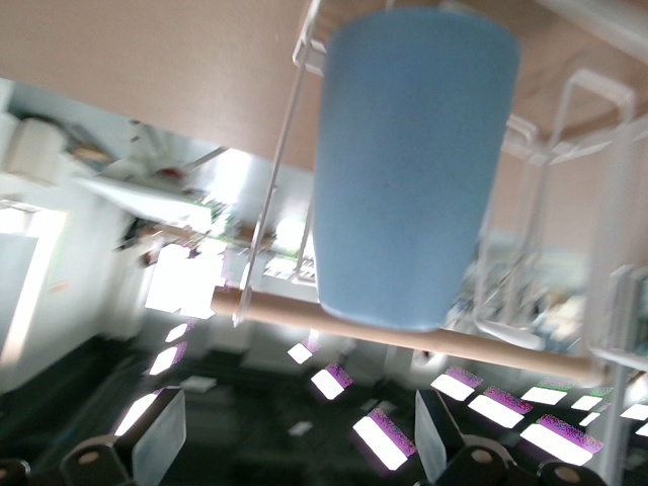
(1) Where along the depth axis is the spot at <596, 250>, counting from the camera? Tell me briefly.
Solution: The range from the camera to the spot at <596, 250> is 255 millimeters.
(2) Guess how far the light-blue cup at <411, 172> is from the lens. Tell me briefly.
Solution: In camera coordinates, the light-blue cup at <411, 172> has a depth of 133 millimeters.
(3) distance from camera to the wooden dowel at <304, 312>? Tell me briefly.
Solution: The wooden dowel at <304, 312> lies at roughly 187 millimeters from the camera.
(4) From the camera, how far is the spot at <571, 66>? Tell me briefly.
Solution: The camera sees the spot at <571, 66> at a depth of 220 millimeters.
